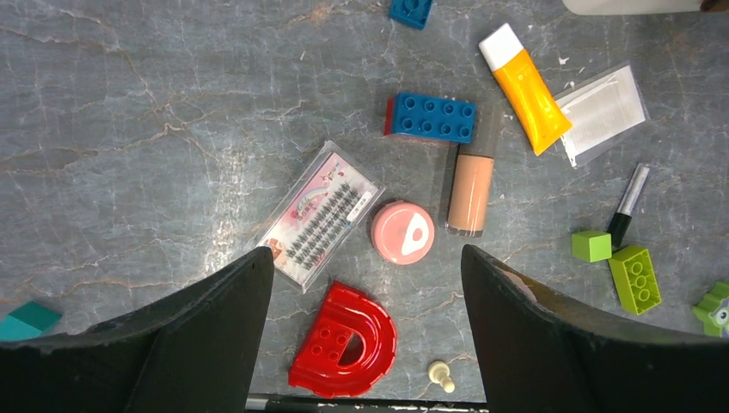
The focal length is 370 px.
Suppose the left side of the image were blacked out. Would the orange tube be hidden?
No.
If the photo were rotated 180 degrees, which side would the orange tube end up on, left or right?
Left.
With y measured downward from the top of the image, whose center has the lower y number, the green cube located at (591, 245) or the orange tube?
The orange tube.
